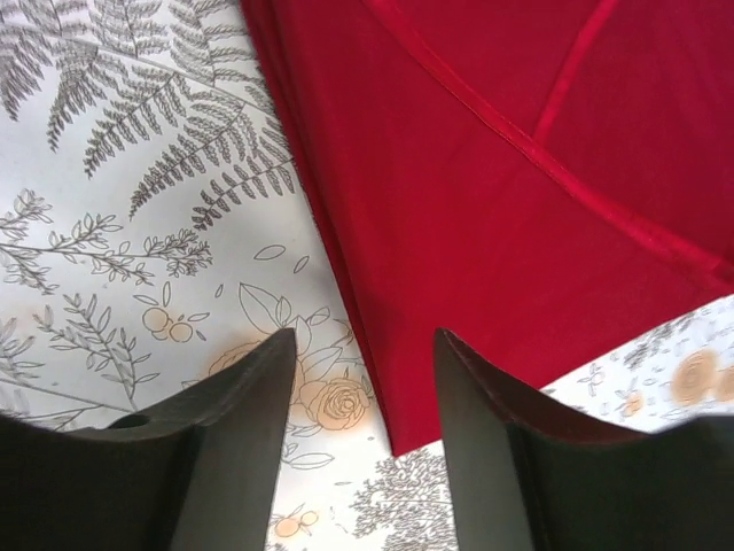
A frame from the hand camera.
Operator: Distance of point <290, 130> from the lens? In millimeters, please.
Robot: about 166 millimeters
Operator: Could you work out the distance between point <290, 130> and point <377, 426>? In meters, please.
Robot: about 0.140 meters
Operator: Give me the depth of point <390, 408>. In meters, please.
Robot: about 0.213 meters
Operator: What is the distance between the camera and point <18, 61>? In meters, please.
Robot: about 0.137 meters
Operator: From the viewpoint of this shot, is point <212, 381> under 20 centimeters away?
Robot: yes
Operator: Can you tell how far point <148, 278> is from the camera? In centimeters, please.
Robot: about 16.6 centimeters
